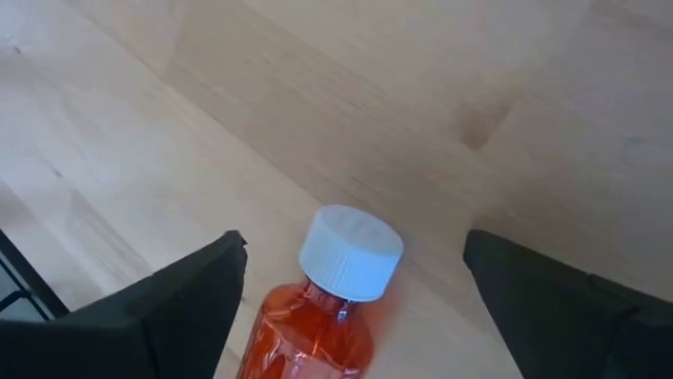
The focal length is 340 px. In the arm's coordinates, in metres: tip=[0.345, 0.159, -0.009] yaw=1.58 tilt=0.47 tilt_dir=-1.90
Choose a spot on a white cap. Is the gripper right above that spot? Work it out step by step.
White cap: pixel (351, 252)
Where the gripper would land: (369, 246)
Gap right in the image ≈ 0.001 m
Gap up in the image ≈ 0.004 m
Image right, in the arm's axes = (cos(yaw), sin(yaw)) = (cos(1.58), sin(1.58)) = (-0.009, 1.000)
Image up, in the arm's axes = (-sin(yaw), cos(yaw)) = (-1.000, -0.009)
Move = gap right × image right + gap up × image up = 0.001 × (-0.009, 1.000) + 0.004 × (-1.000, -0.009) = (-0.004, 0.001) m
New position = tip + move = (0.345, 0.159) + (-0.004, 0.001) = (0.341, 0.160) m
Distance to move = √((-0.004)² + 0.001²) = 0.004 m
Lined up (within 0.02 m)? 0.004 < 0.02, so yes
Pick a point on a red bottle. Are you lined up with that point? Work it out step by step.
Red bottle: pixel (309, 343)
Where the gripper would land: (369, 246)
Gap right in the image ≈ -0.009 m
Gap up in the image ≈ -0.024 m
Image right, in the arm's axes = (cos(yaw), sin(yaw)) = (cos(1.58), sin(1.58)) = (-0.009, 1.000)
Image up, in the arm's axes = (-sin(yaw), cos(yaw)) = (-1.000, -0.009)
Move = gap right × image right + gap up × image up = -0.009 × (-0.009, 1.000) + (-0.024) × (-1.000, -0.009) = (0.024, -0.009) m
New position = tip + move = (0.345, 0.159) + (0.024, -0.009) = (0.369, 0.150) m
Distance to move = √(0.024² + (-0.009)²) = 0.026 m
Lined up (within 0.02 m)? 0.026 ≥ 0.02, so no
